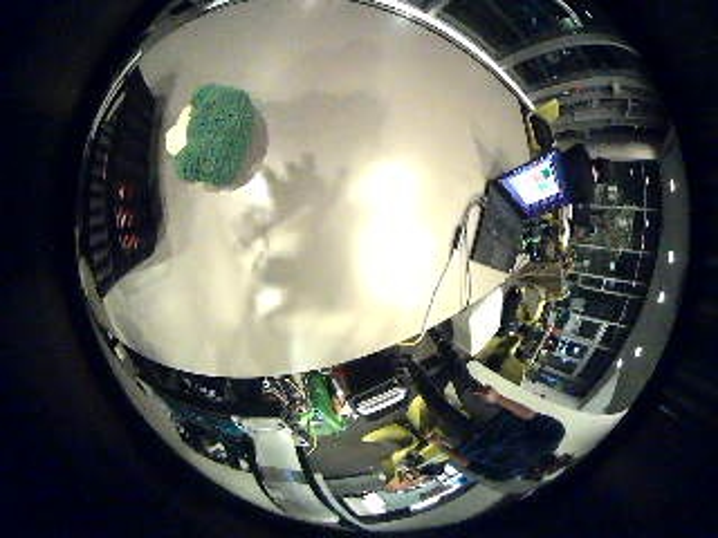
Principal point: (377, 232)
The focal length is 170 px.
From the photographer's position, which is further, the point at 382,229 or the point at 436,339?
the point at 436,339

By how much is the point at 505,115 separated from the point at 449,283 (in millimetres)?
756

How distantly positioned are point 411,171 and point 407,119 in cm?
11.7

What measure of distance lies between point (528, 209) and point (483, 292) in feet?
1.23

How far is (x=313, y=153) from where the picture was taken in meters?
0.25

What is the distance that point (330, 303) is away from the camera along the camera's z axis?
0.28m

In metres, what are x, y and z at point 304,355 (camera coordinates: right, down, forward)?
(-0.151, 0.253, 0.257)

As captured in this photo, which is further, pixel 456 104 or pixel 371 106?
pixel 456 104

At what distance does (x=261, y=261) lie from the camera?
0.738 feet

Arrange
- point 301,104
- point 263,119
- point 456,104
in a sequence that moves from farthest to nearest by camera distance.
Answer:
point 456,104 → point 301,104 → point 263,119

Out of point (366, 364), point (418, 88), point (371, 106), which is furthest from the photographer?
point (366, 364)

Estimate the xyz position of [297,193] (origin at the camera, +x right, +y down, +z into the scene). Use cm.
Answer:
(-13.2, -5.1, 24.5)

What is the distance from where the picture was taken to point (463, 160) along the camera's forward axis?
0.41 m

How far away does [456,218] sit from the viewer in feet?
1.34

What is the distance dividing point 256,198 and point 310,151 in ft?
0.37

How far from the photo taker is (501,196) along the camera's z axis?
482 millimetres

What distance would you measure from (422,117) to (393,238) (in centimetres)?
28.5

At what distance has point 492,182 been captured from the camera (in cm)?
45.3

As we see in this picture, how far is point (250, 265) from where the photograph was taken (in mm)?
217

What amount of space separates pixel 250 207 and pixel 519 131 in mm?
1090

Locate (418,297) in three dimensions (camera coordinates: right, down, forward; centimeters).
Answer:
(8.6, 16.6, 36.9)

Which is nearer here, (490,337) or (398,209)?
(398,209)

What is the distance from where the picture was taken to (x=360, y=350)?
1.018ft
